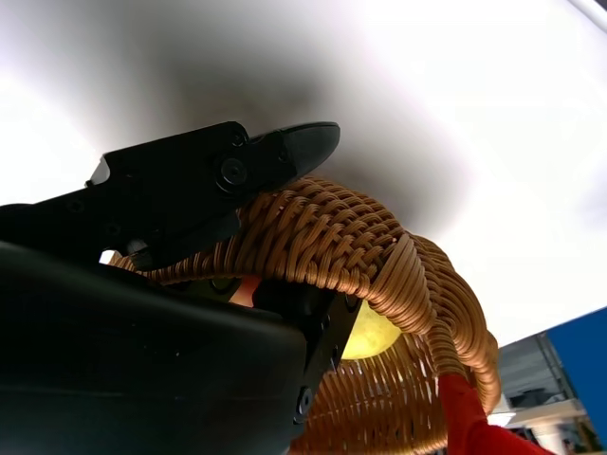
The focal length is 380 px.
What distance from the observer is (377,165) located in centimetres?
20.5

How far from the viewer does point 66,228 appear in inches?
2.55

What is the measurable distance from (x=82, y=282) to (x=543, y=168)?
25.5cm

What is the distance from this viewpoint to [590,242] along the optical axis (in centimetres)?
33.0

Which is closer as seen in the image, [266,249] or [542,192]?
[266,249]

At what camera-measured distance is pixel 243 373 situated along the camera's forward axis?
72 millimetres

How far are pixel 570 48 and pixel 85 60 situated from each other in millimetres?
196

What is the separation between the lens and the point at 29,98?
0.146m

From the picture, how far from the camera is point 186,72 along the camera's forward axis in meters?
0.145

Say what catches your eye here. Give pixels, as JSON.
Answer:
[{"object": "green apple", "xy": [367, 335]}]

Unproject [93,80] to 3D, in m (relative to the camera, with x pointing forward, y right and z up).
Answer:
(0.143, -0.082, 0.058)

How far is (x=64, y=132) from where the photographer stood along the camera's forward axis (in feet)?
0.532

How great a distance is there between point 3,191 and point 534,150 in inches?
11.25

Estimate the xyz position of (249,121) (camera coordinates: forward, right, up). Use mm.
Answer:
(168, -25, 49)

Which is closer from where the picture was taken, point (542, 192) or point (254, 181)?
point (254, 181)

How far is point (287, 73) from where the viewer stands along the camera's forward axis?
0.151 meters

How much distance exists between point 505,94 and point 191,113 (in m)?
0.145

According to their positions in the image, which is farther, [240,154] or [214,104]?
[214,104]
